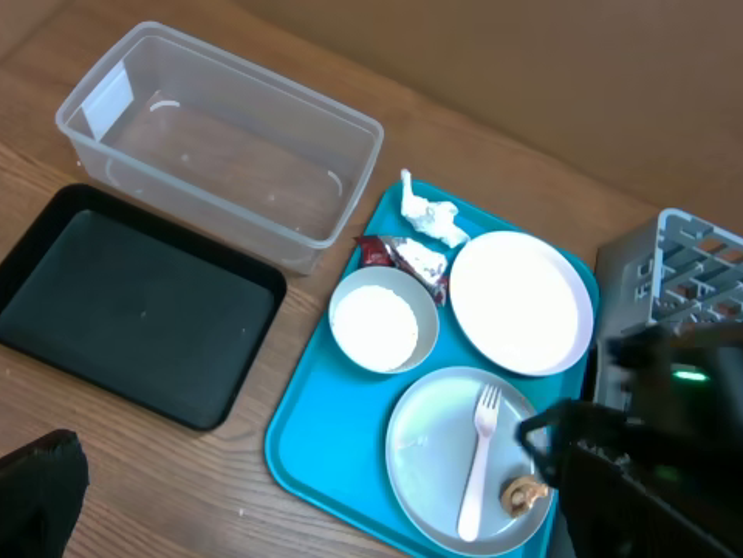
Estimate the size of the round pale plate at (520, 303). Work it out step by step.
Physical size: about 18.5 cm
Edge pixels: (465, 247), (576, 359)
Size in the image = sqrt((576 - 465)^2 + (359 - 247)^2) = 158 px
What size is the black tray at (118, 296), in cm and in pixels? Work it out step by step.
Physical size: about 27.4 cm
Edge pixels: (13, 250), (254, 357)
Size in the image = sqrt((254 - 13)^2 + (357 - 250)^2) = 264 px
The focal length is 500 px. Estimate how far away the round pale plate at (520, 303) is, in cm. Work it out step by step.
Distance = focal length * physical size / size in the image = 500 * 18.5 / 158 = 58.5 cm
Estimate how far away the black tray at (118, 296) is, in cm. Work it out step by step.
Distance = focal length * physical size / size in the image = 500 * 27.4 / 264 = 51.9 cm
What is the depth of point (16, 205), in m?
0.565
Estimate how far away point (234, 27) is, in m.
0.739
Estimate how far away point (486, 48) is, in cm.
65.6
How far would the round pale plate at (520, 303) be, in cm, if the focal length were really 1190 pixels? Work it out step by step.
Distance = focal length * physical size / size in the image = 1190 * 18.5 / 158 = 139.3 cm
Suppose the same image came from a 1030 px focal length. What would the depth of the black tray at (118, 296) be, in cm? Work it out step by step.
Distance = focal length * physical size / size in the image = 1030 * 27.4 / 264 = 106.9 cm
